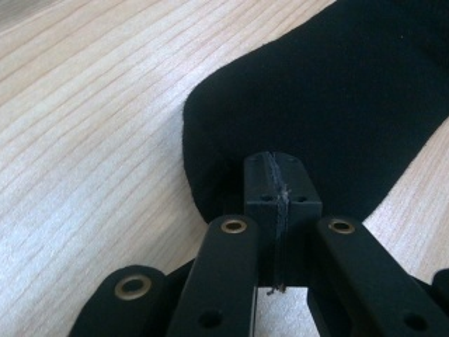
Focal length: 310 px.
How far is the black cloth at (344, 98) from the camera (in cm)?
14.7
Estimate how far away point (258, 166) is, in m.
0.09
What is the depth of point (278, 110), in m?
0.13
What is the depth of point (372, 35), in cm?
15.5
